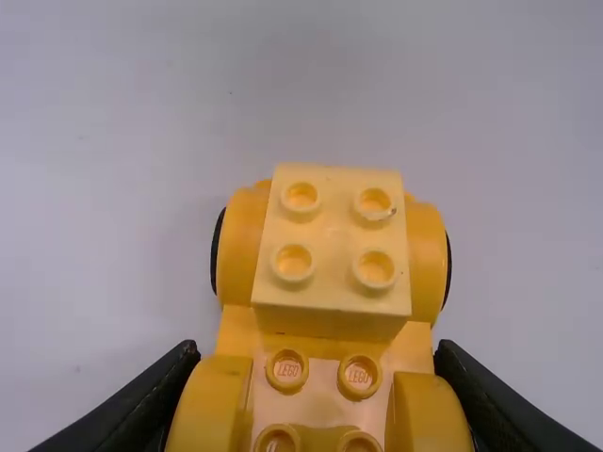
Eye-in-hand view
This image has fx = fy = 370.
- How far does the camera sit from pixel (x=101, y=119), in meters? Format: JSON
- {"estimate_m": 0.151}
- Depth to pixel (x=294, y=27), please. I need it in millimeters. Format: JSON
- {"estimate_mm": 191}
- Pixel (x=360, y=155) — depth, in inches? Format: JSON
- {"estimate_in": 5.7}
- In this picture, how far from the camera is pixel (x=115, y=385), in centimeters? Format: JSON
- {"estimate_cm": 9.9}
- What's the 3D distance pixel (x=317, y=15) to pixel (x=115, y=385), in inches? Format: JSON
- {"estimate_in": 7.7}
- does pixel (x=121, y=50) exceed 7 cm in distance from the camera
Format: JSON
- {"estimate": true}
